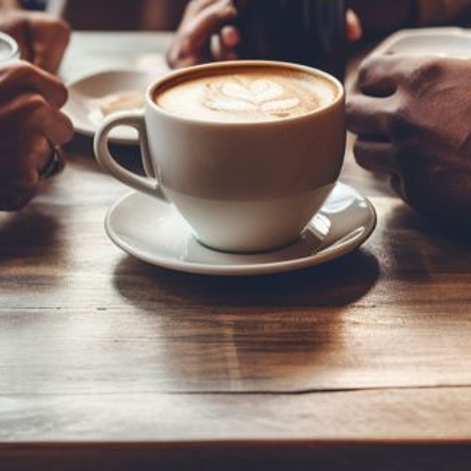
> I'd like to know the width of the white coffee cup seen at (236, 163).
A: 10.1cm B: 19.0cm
A
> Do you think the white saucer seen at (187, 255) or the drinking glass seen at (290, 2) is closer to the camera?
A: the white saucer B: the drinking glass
A
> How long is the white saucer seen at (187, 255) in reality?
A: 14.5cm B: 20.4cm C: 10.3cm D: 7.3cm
A
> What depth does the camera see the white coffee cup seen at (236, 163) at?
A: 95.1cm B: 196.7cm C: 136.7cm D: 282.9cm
A
